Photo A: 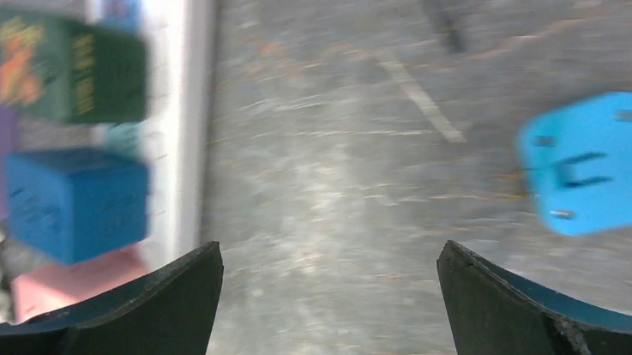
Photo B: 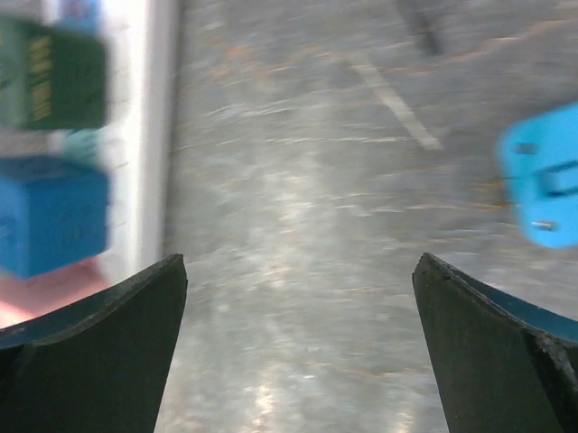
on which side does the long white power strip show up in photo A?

Left

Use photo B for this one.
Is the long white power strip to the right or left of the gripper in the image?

Left

